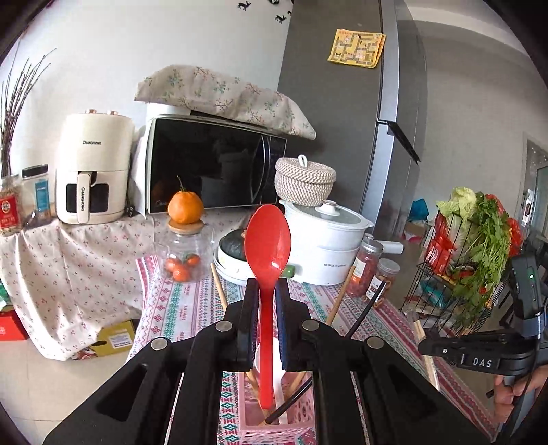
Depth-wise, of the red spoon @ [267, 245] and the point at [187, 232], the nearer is the red spoon @ [267, 245].
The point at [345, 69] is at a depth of 639 mm.
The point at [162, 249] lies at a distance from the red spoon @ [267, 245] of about 374 mm.
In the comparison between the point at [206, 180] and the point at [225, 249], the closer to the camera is the point at [225, 249].
